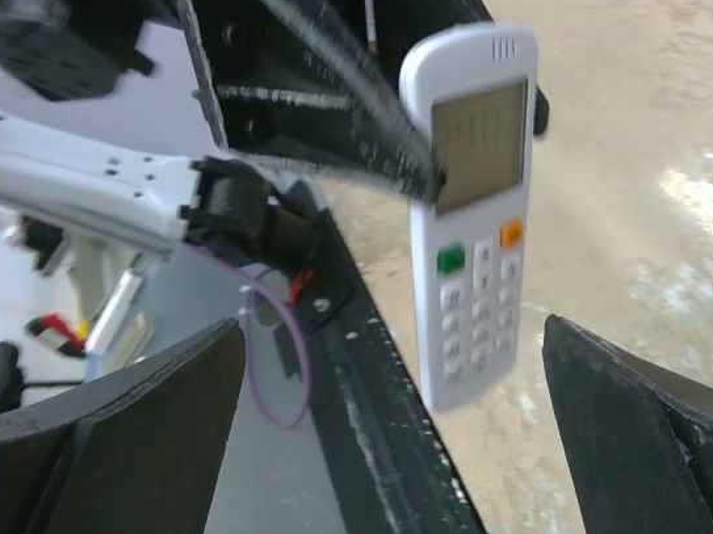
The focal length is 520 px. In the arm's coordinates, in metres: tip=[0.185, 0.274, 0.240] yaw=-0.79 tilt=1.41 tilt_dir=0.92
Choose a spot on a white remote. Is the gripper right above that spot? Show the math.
White remote: at (469, 76)
Where the gripper would land: (646, 431)
Offset right in the image ~ 0.043 m (measured parallel to the ground, though from here the point appears left of the landing spot)
Offset up in the image ~ 0.056 m
Image right, in the arm's axes = (cos(yaw), sin(yaw)) = (cos(-0.79), sin(-0.79)) = (0.704, -0.710)
Image up, in the arm's axes = (-sin(yaw), cos(yaw)) = (0.710, 0.704)
Move = offset right * image right + offset up * image up = 0.043 * (0.704, -0.710) + 0.056 * (0.710, 0.704) = (0.070, 0.009) m
Goal = tip + move = (0.185, 0.274) + (0.070, 0.009) = (0.255, 0.283) m
Length of the move = sqrt(0.070**2 + 0.009**2) = 0.071 m
Lined up (within 0.02 m)? 0.071 >= 0.02, so no
